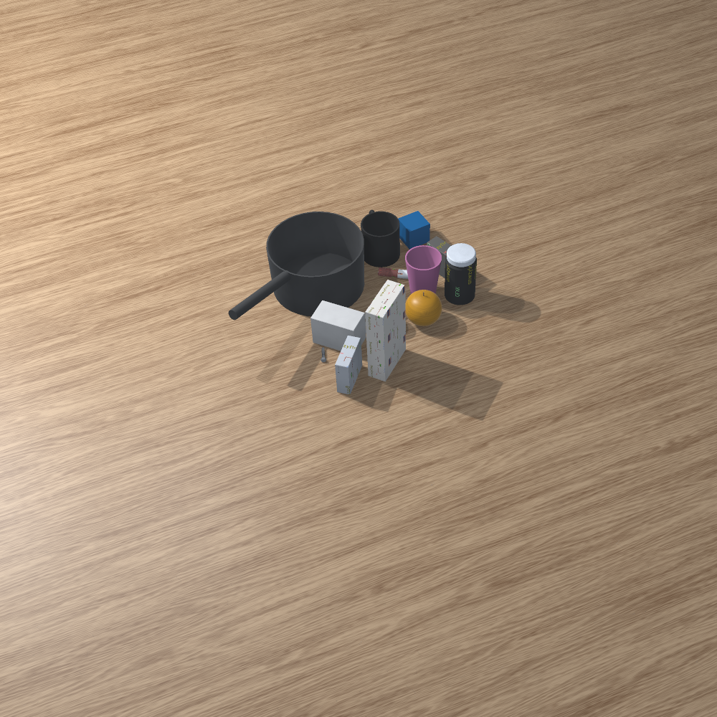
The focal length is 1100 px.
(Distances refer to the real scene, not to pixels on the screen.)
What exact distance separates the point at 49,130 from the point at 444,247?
1.10m

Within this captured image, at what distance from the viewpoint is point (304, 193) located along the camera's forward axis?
8.288 ft

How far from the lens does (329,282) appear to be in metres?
2.19

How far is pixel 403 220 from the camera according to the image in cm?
237.0

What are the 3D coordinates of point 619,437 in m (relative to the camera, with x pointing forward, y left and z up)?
(2.016, -0.479, -0.144)

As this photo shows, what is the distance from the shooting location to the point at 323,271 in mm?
2341

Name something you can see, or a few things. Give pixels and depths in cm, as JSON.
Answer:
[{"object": "box", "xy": [348, 365], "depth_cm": 205.4}, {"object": "pot", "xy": [312, 256], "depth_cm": 237.4}]

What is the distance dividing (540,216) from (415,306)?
17.44 inches

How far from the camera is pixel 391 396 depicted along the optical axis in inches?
82.83

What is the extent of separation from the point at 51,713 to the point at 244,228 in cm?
115.0

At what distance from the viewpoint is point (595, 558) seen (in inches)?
72.64

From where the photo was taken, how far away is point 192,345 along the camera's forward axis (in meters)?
2.21

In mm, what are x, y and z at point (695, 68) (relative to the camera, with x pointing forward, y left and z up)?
(2802, -862, 741)

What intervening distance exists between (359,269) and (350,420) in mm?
341

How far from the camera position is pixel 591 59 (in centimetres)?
284.7

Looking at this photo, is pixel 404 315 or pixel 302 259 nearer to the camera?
pixel 404 315

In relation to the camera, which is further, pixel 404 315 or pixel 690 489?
pixel 404 315
